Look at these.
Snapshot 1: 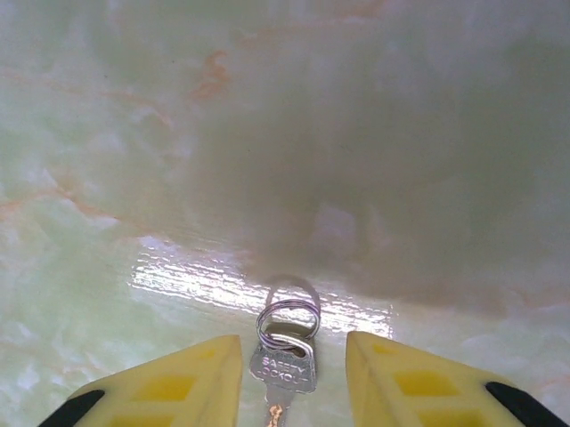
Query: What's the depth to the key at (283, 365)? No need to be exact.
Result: About 12 cm.
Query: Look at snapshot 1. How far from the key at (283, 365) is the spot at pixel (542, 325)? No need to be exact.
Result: About 8 cm.
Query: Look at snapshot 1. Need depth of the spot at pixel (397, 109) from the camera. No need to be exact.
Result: About 9 cm.
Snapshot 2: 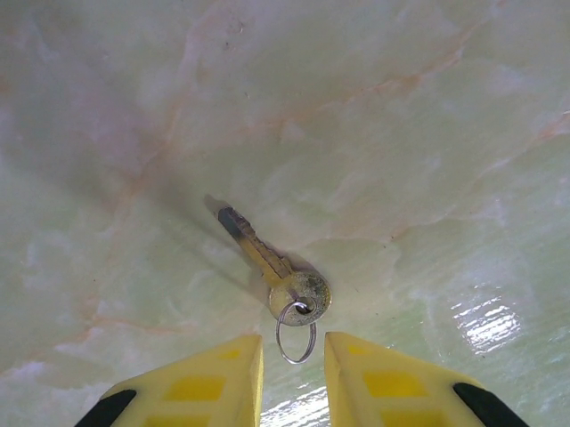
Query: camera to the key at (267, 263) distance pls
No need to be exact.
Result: About 11 cm.
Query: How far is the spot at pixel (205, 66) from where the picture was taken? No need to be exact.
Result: About 9 cm.
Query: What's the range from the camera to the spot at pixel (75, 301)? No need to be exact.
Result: About 12 cm.
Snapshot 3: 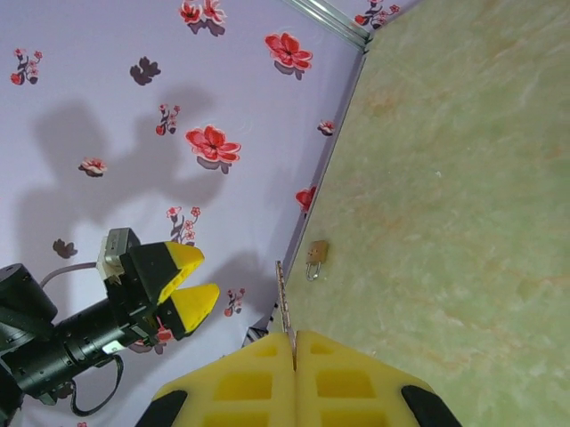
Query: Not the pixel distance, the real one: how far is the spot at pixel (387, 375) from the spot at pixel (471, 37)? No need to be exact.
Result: About 55 cm.
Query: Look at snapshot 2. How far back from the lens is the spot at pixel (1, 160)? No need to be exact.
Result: About 11 cm.
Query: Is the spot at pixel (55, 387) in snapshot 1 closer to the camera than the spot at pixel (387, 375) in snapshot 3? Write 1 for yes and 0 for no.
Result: 0
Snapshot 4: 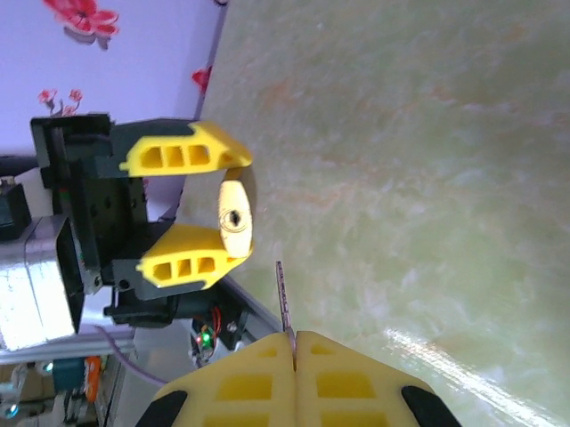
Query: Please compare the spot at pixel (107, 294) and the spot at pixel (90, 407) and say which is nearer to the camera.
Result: The spot at pixel (107, 294).
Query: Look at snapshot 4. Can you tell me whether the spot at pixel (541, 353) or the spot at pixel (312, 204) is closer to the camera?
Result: The spot at pixel (541, 353).
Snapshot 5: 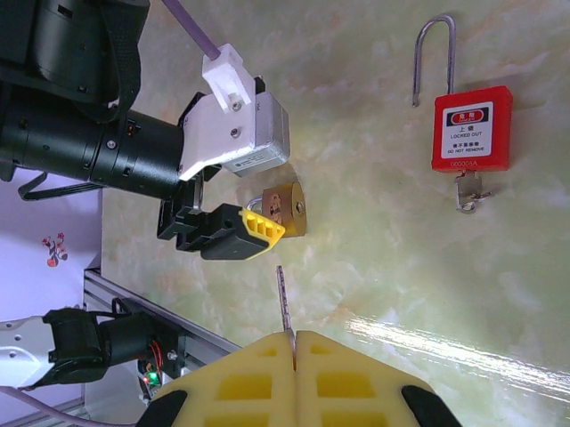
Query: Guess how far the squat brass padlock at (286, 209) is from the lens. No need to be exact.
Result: About 29 cm.
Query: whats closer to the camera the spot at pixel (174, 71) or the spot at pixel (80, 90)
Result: The spot at pixel (80, 90).
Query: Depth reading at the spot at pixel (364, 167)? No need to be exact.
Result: About 27 cm.
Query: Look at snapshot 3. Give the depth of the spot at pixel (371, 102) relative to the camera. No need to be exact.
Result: About 66 cm.
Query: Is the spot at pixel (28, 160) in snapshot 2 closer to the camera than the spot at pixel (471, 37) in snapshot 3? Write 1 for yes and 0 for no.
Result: 1
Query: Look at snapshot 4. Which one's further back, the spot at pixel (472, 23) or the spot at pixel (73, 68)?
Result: The spot at pixel (73, 68).
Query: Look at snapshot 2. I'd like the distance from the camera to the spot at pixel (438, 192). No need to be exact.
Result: About 9 cm.
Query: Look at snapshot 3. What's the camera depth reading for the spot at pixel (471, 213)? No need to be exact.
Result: About 38 cm.
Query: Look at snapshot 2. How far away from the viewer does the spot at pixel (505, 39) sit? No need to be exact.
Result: About 8 cm.
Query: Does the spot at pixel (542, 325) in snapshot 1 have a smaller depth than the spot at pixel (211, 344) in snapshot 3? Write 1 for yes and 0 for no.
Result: 1
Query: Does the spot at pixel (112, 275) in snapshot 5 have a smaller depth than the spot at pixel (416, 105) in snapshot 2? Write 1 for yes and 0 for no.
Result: 0
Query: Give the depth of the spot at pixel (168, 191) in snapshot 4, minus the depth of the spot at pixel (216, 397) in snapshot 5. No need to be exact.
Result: 72 cm.
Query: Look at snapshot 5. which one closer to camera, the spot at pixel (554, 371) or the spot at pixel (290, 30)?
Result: The spot at pixel (554, 371).
